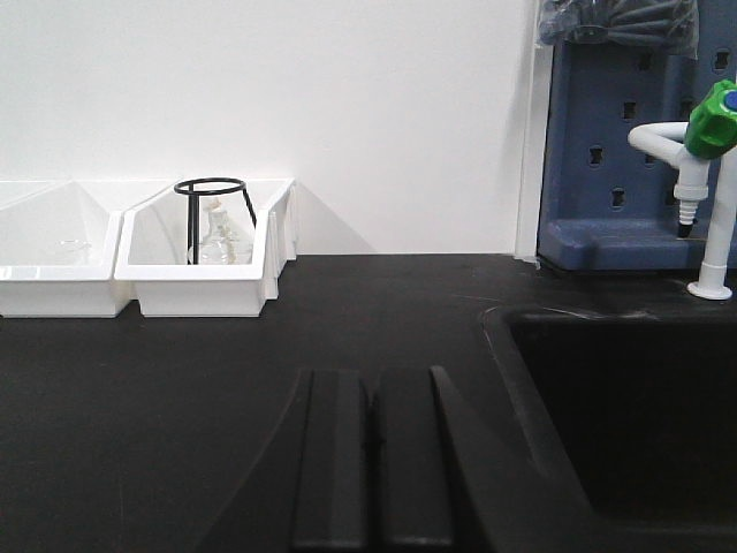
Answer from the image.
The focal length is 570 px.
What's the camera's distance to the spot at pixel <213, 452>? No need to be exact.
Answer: About 41 cm.
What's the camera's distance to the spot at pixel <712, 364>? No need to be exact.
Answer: About 61 cm.
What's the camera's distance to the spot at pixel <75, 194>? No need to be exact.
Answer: About 79 cm.
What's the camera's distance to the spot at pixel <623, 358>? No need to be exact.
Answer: About 62 cm.
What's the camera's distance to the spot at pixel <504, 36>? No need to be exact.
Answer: About 73 cm.
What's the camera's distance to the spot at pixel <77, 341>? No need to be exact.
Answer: About 58 cm.
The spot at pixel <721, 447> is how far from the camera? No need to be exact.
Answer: About 65 cm.
